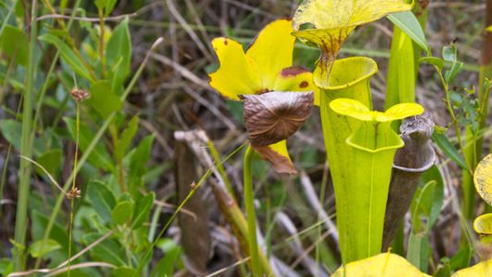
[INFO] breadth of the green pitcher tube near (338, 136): 2 inches.
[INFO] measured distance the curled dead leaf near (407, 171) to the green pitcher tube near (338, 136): 5 inches.
